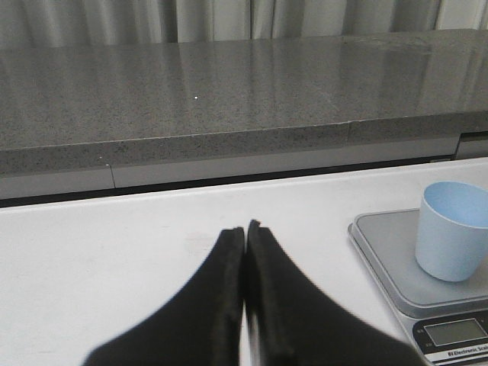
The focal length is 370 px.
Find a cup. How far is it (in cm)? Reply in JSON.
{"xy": [451, 240], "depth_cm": 36.5}
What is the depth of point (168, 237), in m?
0.51
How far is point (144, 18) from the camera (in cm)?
105.8
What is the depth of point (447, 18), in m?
1.19
